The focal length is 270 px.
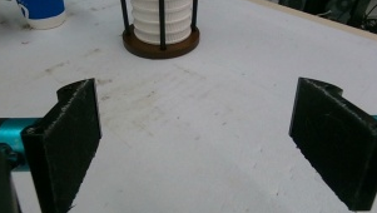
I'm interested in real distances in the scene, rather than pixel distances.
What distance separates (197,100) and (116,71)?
0.358 ft

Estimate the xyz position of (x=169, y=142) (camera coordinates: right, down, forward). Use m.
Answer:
(-0.017, 0.032, 0.241)

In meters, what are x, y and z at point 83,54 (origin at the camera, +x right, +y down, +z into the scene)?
(-0.139, -0.068, 0.352)

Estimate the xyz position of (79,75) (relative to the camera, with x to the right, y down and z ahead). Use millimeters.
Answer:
(-129, -36, 316)

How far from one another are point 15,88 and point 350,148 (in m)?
0.325

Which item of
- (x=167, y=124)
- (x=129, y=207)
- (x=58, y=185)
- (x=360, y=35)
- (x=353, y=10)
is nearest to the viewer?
(x=58, y=185)

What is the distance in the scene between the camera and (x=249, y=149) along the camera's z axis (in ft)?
0.777

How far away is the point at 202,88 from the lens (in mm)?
302

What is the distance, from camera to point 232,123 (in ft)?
0.856

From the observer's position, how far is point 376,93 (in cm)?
30.1

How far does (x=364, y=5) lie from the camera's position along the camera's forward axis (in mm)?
1631

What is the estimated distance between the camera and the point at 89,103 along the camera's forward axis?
9.9 cm

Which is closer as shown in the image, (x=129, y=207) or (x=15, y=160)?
(x=15, y=160)

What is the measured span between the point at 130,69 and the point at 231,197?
0.197 m

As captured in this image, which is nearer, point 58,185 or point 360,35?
point 58,185

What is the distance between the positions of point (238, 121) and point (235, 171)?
5.7cm

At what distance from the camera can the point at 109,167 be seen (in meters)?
0.219

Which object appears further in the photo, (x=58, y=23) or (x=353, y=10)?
(x=353, y=10)

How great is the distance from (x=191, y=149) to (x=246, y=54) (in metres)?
0.176

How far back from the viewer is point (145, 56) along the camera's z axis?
345mm

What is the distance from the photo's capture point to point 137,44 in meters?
0.352

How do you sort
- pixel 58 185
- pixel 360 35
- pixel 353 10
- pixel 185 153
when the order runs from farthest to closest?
pixel 353 10 > pixel 360 35 > pixel 185 153 > pixel 58 185

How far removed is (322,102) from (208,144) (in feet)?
0.510
